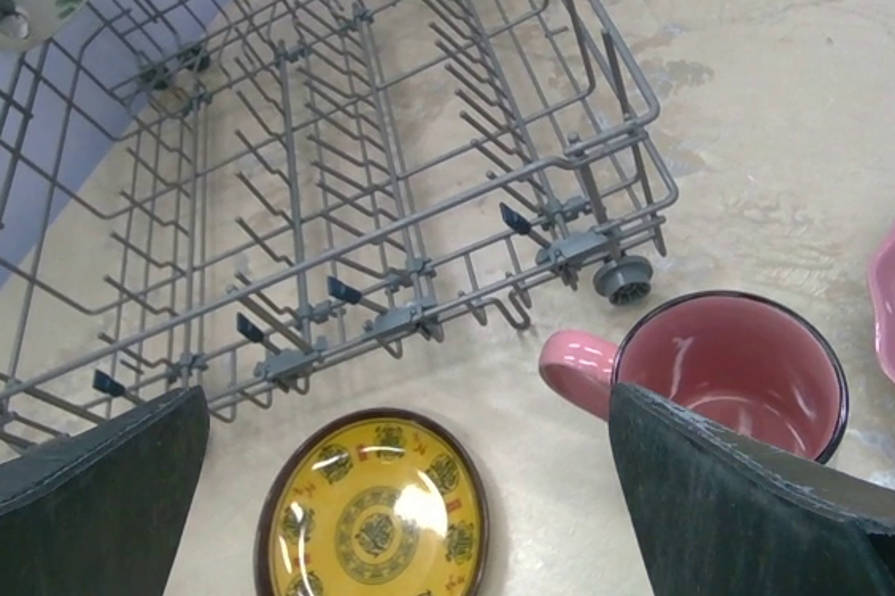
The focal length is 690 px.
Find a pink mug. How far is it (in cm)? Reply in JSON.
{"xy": [727, 382], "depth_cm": 31.9}
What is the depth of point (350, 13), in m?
0.72
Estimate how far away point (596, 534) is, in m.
0.37
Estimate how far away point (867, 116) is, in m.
0.44
